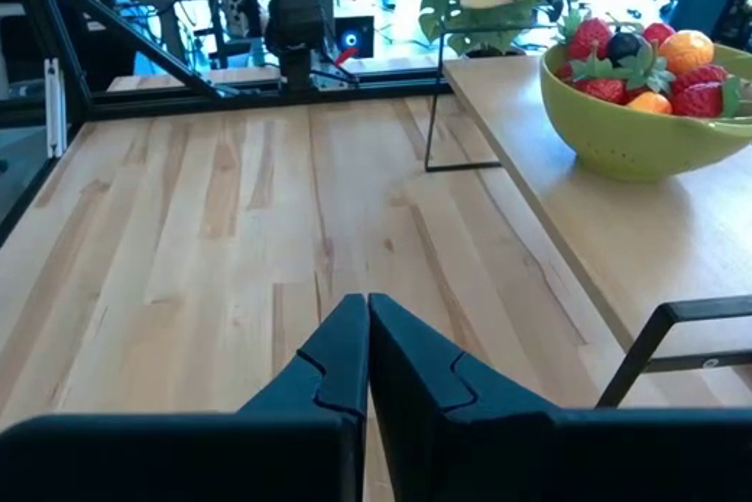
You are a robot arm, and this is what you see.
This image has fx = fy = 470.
| width of the fruit at (x=687, y=51) in scene (centimetres) | 3 |
